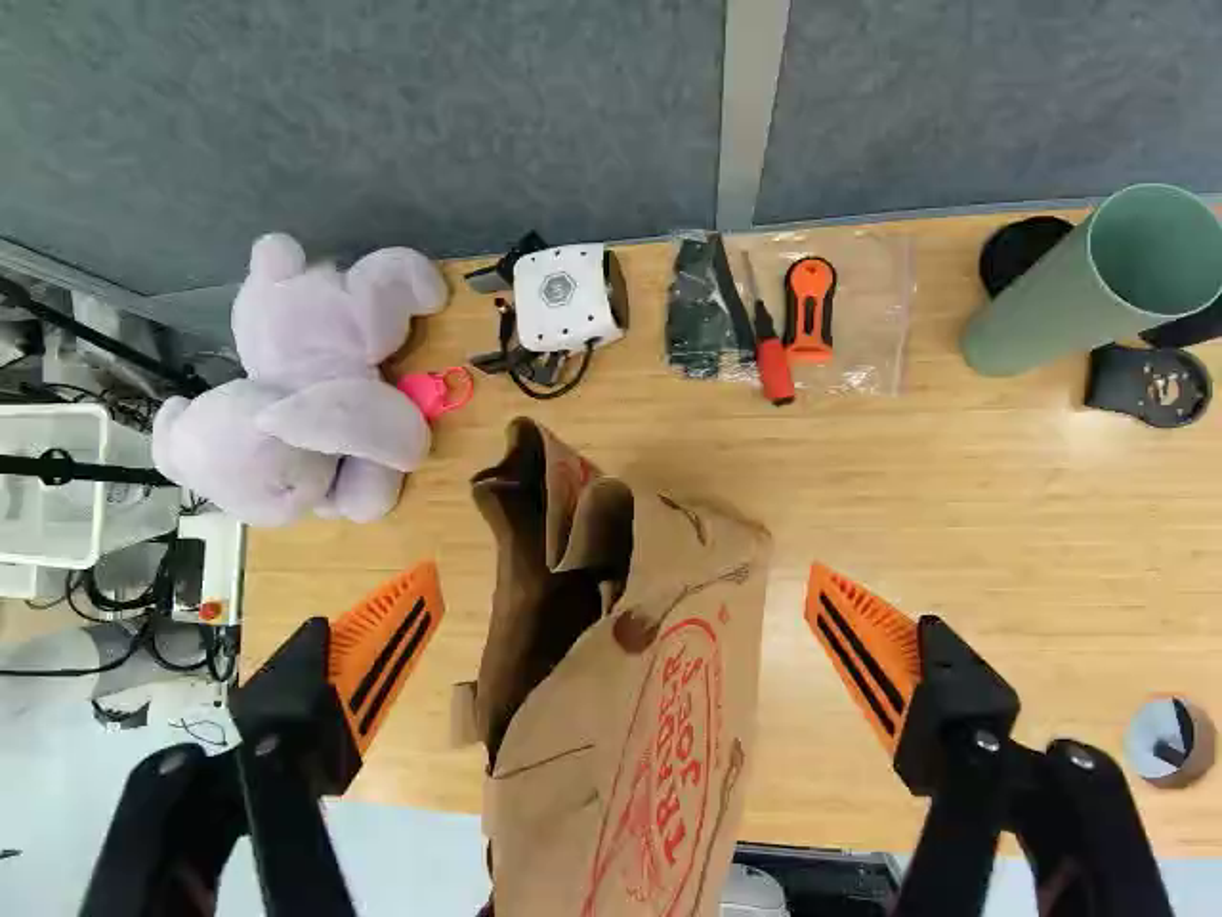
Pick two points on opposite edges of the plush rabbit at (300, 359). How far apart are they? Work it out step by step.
Real span ≈ 23.9 cm
Edge pixels: (281, 521), (311, 267)
Span in pixels = √((311 − 281)² + (521 − 267)²) = 256 px
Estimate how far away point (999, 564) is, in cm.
41.9
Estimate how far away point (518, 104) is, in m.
0.37
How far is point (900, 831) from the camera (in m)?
0.41
